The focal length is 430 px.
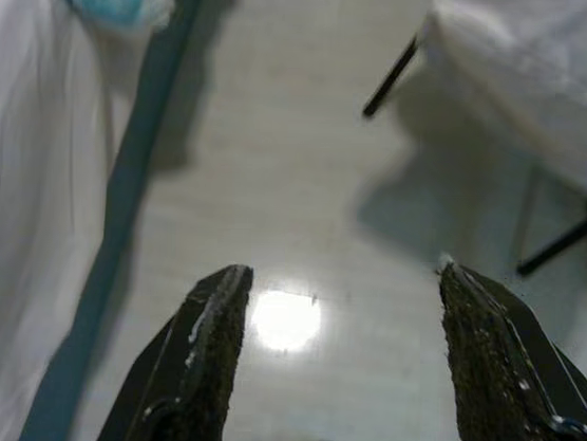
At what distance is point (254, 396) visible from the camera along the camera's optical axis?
0.654m

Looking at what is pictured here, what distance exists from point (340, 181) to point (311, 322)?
266mm

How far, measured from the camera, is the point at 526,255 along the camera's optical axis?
78.9 cm

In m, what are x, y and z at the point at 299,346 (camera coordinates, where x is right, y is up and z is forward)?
(0.009, -0.199, 0.682)

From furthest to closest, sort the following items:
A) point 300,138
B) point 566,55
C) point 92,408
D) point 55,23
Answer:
point 300,138 > point 92,408 > point 55,23 > point 566,55

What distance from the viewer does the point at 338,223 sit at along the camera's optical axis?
2.533 feet

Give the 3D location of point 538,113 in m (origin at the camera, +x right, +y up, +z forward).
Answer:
(0.225, 0.098, 0.391)

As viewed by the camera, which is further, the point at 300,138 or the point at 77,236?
the point at 300,138

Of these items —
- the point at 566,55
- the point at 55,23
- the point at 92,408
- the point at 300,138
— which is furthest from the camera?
the point at 300,138

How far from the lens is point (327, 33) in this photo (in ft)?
2.784

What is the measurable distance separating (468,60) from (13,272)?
1.481 feet

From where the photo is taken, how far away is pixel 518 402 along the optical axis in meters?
0.071

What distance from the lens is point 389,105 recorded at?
833 millimetres

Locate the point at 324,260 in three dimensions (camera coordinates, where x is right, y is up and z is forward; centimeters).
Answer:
(5.3, -6.9, 73.9)

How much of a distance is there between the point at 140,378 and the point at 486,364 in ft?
0.208

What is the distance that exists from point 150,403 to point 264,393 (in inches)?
24.97

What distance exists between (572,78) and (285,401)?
55.0cm

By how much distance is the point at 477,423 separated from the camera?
0.277 feet

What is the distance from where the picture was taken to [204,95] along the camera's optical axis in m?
0.828

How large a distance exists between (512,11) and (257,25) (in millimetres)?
624

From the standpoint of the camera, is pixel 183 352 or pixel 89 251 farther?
pixel 89 251

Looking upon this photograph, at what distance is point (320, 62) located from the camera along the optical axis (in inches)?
33.09

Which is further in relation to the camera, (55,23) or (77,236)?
(77,236)
